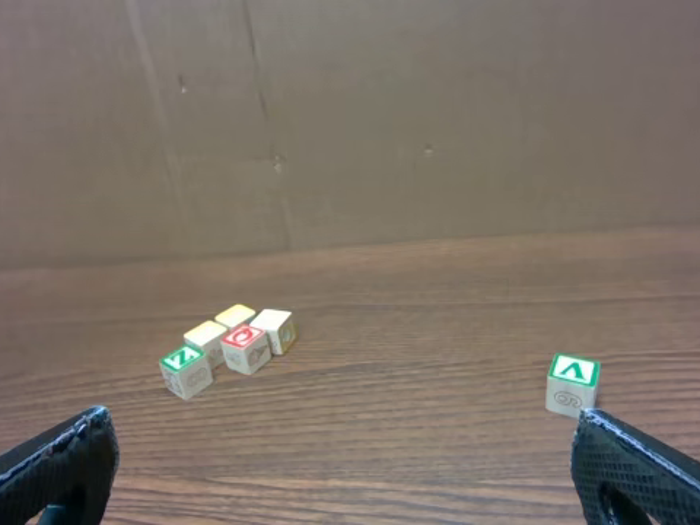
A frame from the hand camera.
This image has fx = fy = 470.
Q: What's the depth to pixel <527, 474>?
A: About 29.2 cm.
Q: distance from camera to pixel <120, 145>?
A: 61.2 cm from the camera.
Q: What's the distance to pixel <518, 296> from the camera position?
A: The depth is 47.5 cm.
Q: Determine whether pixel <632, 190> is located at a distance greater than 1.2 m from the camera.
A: no
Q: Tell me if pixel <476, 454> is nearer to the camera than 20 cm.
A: no
